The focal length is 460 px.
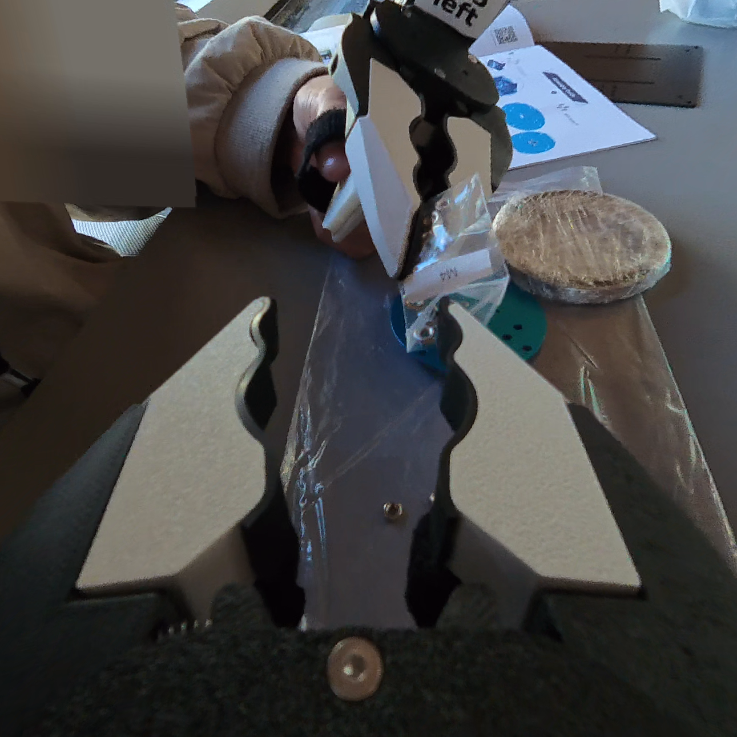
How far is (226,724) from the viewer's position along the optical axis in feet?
0.15

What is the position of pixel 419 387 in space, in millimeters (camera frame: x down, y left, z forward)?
(9, -25, 224)

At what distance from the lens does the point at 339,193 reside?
200 mm

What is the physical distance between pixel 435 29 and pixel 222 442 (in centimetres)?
23.9

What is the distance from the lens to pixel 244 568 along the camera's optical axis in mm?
71

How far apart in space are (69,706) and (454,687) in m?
0.04

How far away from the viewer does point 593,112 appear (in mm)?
373

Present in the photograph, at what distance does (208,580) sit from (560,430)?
2.54 inches

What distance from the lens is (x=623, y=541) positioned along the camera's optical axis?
0.224ft

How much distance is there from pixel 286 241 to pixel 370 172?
0.514 ft

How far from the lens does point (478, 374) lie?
0.10m

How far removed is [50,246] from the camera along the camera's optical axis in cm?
32.2

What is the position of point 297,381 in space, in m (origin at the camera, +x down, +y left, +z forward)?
(0.006, 0.036, 0.234)

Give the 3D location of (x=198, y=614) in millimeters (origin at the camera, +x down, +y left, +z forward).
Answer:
(35, 24, 67)

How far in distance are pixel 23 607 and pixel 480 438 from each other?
0.235 feet

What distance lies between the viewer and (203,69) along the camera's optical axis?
0.29 meters

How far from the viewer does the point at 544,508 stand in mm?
72
